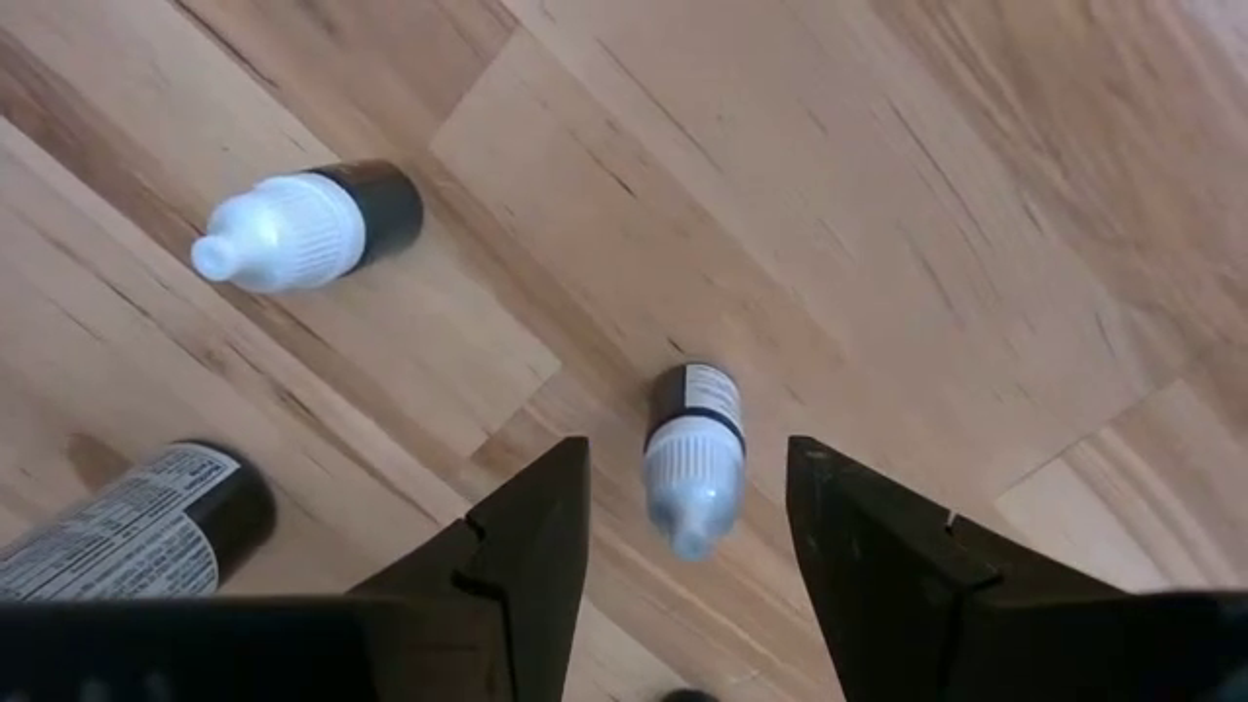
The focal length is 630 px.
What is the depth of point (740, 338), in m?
0.131
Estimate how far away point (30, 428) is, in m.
0.158
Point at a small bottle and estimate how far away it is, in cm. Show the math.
Position in the image: (322, 217)
Opposite edges: (295, 174), (318, 285)
Apparent size = √((318 − 295)² + (285 − 174)²) = 113 px
Physical size ≈ 1.8 cm
Distance = focal length × physical size ÷ apparent size = 630 × 1.8 ÷ 113 = 10.0 cm
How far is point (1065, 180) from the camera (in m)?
0.114
